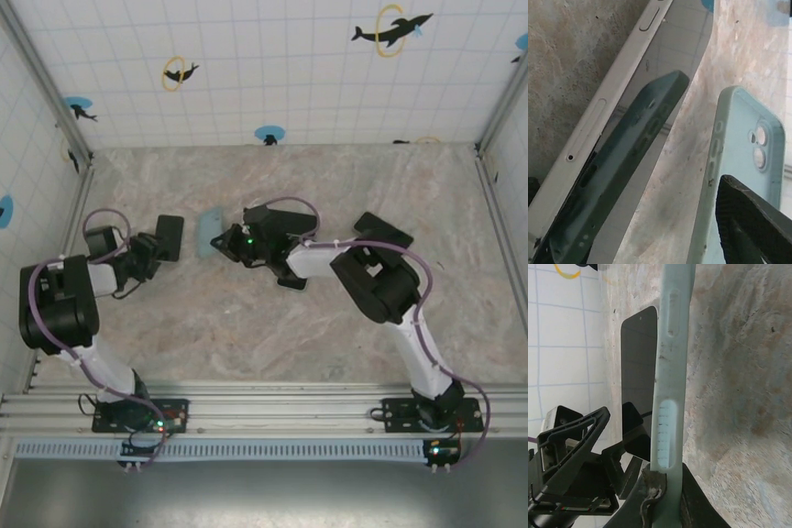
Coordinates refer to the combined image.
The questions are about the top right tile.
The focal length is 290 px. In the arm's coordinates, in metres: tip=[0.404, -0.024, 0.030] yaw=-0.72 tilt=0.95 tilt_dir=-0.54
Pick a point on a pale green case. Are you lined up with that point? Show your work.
Pale green case: pixel (745, 157)
Where the gripper would land if lowered straight down: (572, 166)
Offset right in the image ≈ 0.120 m
Offset up in the image ≈ -0.044 m, after correcting for the viewing angle (in raw pixels, the point is above the landing spot)
Image right, in the arm's axes = (cos(yaw), sin(yaw)) = (cos(-0.72), sin(-0.72)) = (0.752, -0.659)
Image up, in the arm's axes = (-sin(yaw), cos(yaw)) = (0.659, 0.752)
Move = offset right * image right + offset up * image up = 0.120 * (0.752, -0.659) + (-0.044) * (0.659, 0.752) = (0.061, -0.112) m
Goal = tip + move = (0.404, -0.024) + (0.061, -0.112) = (0.465, -0.136) m
Distance to move = sqrt(0.061^2 + (-0.112)^2) = 0.128 m
Lined up (within 0.02 m)? 0.128 >= 0.02, so no
